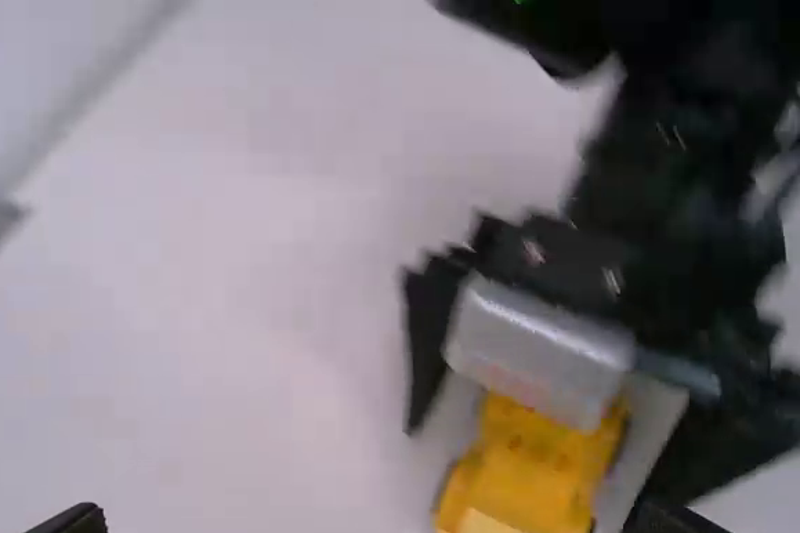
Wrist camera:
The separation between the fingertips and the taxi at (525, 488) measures 13.5 cm.
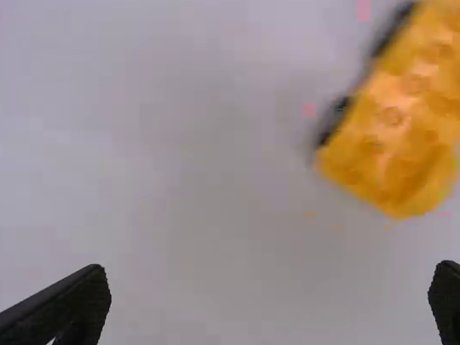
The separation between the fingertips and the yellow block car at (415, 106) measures 10.1 cm.
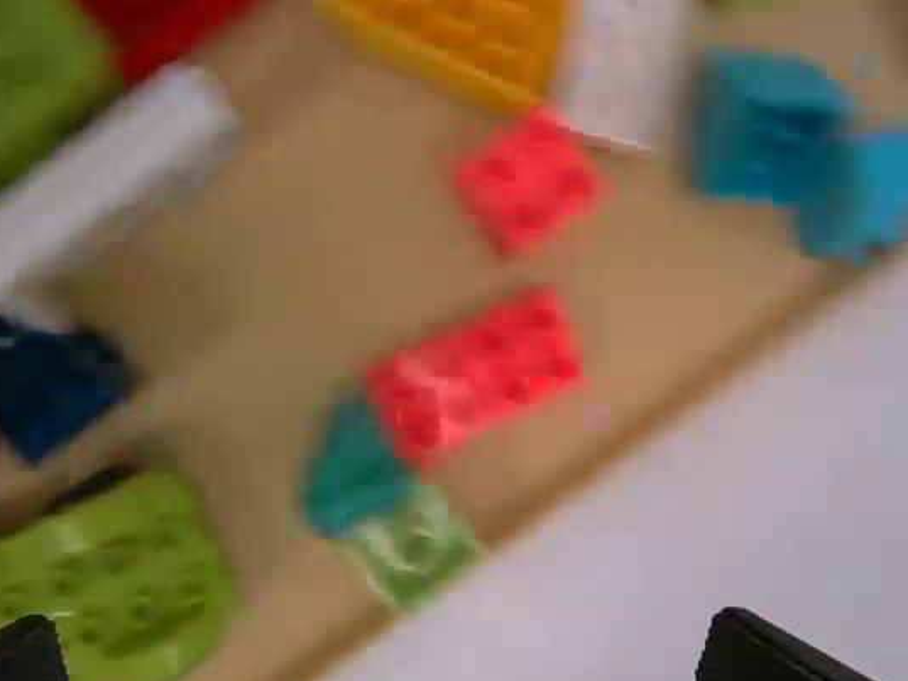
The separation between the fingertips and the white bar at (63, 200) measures 13.1 cm.
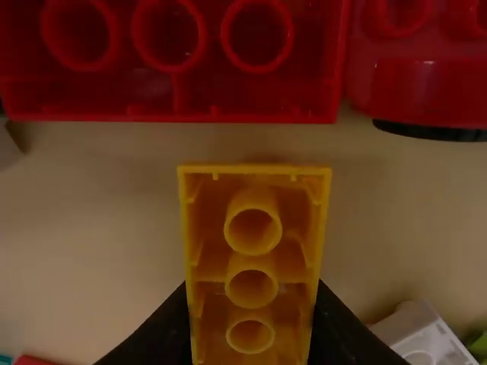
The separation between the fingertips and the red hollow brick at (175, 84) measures 6.7 cm.
